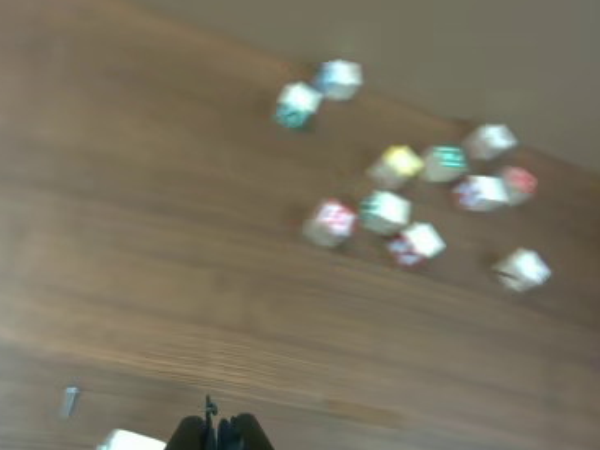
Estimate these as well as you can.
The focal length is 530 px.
Q1. Determine whether the spot at pixel (56, 421) or the spot at pixel (103, 121) is closer to the camera.
A1. The spot at pixel (56, 421).

Q2. depth from camera for the spot at pixel (169, 414)
I need it in mm.
A2. 390mm.

Q3. Guess how far the spot at pixel (228, 5) is from the lens. I need it in mm.
A3. 565mm.

Q4. Would the spot at pixel (82, 318) be farther from the viewpoint than the spot at pixel (574, 421)?
A4. No.

